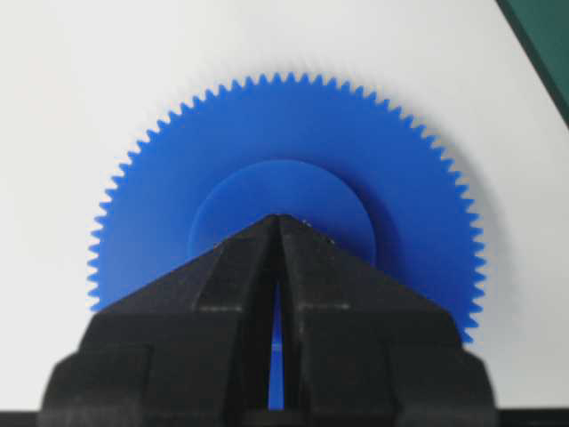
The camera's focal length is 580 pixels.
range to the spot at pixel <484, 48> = 0.191 m
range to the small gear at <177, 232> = 0.172 m
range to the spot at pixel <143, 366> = 0.068 m
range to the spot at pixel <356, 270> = 0.104 m
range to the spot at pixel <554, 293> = 0.179 m
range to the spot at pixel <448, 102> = 0.189 m
